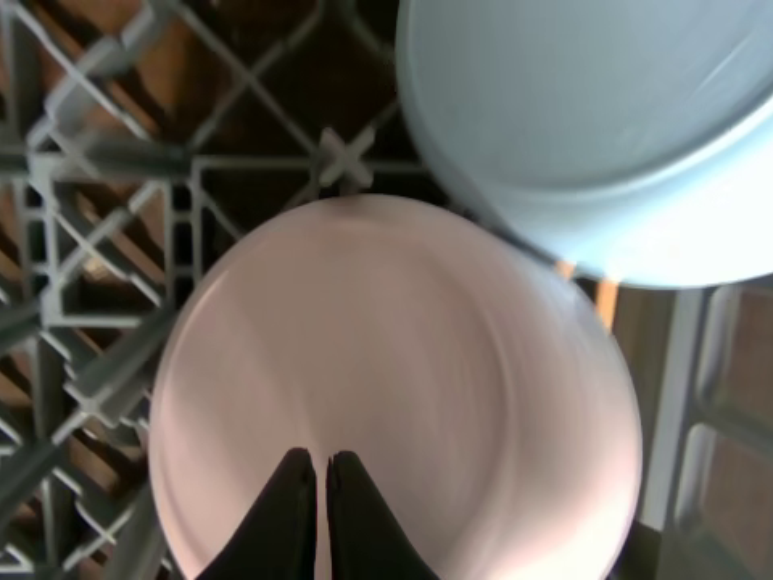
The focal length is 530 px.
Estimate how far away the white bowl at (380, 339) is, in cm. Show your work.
Real size ≈ 10.5 cm
Edges: (157, 385), (632, 390)
Size in the image = √((632 - 157)² + (390 - 385)²) = 475 px
Depth = focal length · real size / size in the image = 530 · 10.5 / 475 = 11.7 cm
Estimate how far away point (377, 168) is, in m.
0.18
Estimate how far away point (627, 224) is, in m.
0.10
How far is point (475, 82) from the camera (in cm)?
10.8
